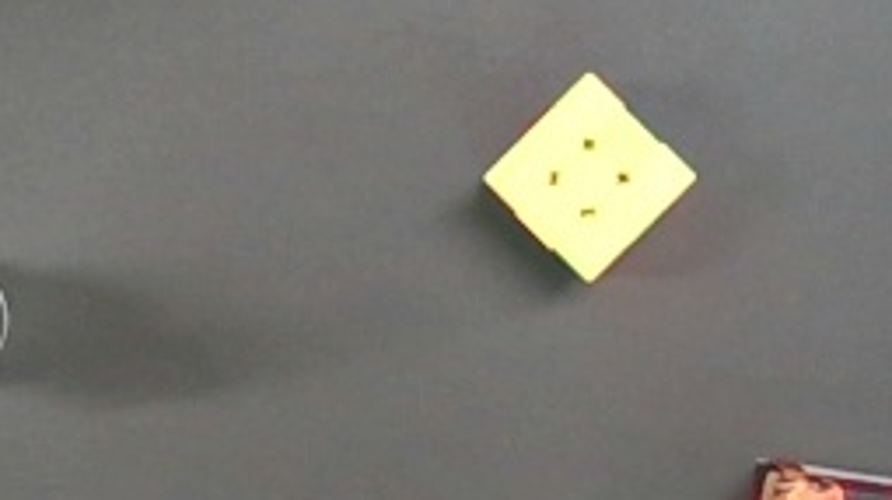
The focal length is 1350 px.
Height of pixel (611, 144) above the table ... 2.2 inches
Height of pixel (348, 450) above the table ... 0.0 inches
